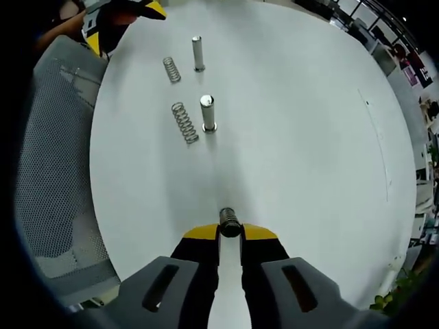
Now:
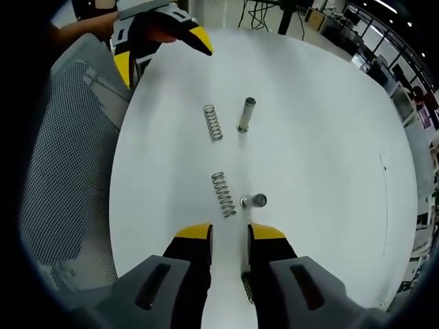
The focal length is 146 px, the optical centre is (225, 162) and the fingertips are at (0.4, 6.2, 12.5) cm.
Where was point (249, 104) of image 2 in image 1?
[195, 40]
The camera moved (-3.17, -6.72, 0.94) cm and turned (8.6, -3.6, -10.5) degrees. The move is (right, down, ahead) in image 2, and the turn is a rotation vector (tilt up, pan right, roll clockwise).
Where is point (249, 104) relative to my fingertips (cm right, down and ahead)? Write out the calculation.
In image 1: (195, 40)
Lens distortion: too large to triangulate
Depth by eye ≈ 13.7 cm
Right of the camera ≈ 2.4 cm
Down from the camera ≈ -5.9 cm
Offset = (right, down, depth) - fingertips = (2.4, -5.9, 13.7) - (0.4, 6.2, 12.5) = (2.0, -12.1, 1.2) cm
Between the fingers? no
